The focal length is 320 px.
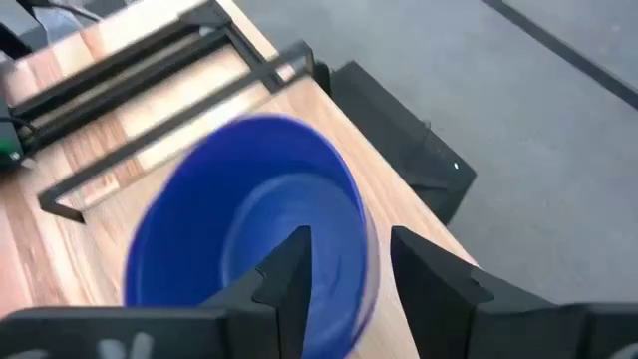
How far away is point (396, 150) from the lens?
79.7 cm

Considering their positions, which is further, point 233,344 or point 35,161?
point 35,161

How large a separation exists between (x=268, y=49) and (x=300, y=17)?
1.396 meters

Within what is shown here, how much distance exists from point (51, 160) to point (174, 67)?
0.202 m

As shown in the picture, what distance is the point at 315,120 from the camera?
0.245 m

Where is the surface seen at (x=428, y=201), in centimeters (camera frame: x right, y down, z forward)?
(24.6, 4.4, 74.0)

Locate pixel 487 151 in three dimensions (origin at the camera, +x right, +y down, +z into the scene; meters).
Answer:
(0.684, -0.128, 1.319)

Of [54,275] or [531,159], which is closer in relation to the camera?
[54,275]

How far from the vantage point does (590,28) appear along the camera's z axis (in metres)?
1.525

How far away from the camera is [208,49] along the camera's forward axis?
1.547 ft

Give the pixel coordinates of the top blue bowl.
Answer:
(250, 229)

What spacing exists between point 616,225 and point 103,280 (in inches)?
61.01

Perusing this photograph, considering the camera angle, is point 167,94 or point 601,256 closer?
point 167,94

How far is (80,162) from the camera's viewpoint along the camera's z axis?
418 millimetres

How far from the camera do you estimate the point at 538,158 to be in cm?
129.2

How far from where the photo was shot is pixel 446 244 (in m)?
0.204

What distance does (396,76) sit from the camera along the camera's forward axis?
58.85 inches

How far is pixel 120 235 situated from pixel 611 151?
1684mm
